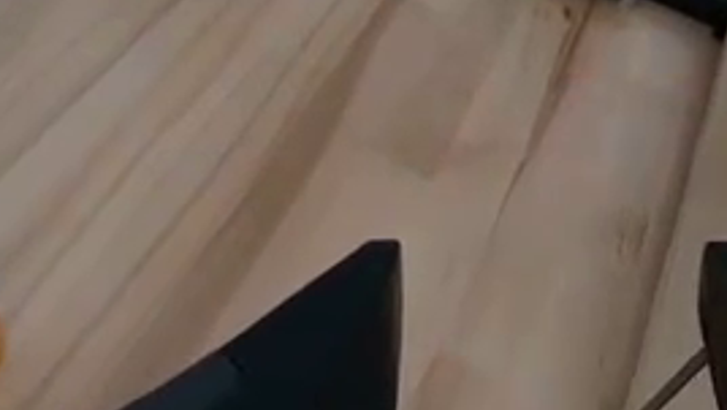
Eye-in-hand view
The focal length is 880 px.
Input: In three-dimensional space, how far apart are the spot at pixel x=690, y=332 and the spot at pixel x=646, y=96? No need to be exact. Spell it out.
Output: Nine inches.
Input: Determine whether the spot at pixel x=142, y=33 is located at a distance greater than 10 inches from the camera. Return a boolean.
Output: True
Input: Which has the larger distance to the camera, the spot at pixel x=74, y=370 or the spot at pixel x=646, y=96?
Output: The spot at pixel x=646, y=96.
